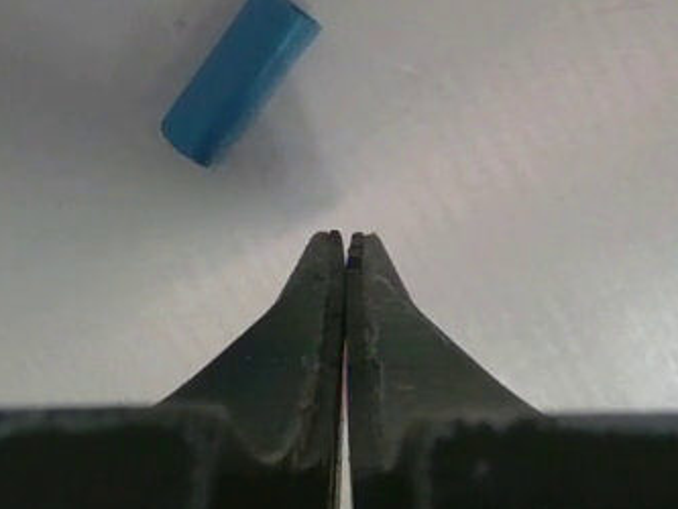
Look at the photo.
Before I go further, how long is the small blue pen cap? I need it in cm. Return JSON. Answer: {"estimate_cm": 3.1}
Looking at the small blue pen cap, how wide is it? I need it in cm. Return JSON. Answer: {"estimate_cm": 1.2}
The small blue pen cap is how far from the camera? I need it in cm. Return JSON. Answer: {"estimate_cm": 14.5}
